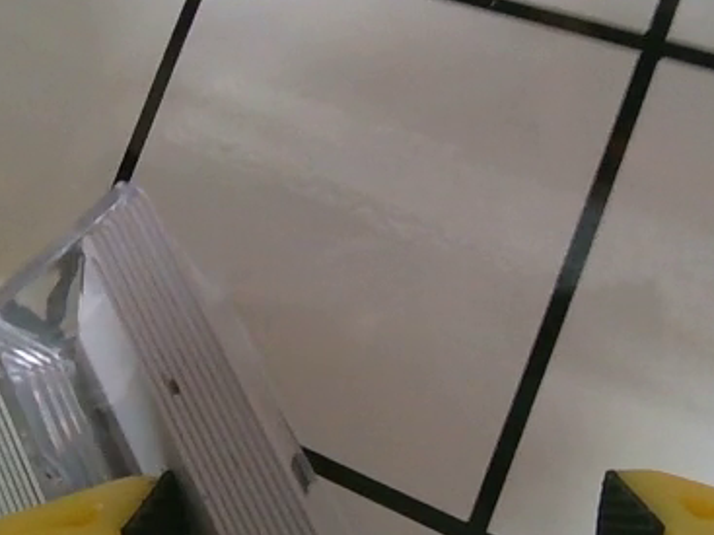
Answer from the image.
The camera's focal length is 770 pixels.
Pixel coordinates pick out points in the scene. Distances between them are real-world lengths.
[request] What's the distance between the spot at (537, 183) and the spot at (249, 251)?
[reply] 6.2 centimetres
[request] What's the distance between the spot at (547, 452) and the spot at (168, 376)?
[reply] 7.8 centimetres
[request] What's the distance between the spot at (648, 76) and the spot at (578, 442)?
[reply] 7.1 centimetres
[request] Say how much deeper the spot at (547, 452) sits than the spot at (168, 376).
[reply] 4.7 centimetres
[request] Estimate the camera's range to the spot at (491, 203).
[reply] 15.2 centimetres
[request] Compute the depth of the spot at (578, 442) in camera coordinates.
[reply] 14.3 centimetres
[request] If I'm looking through this camera, how far away is the spot at (648, 76)?
[reply] 14.6 centimetres
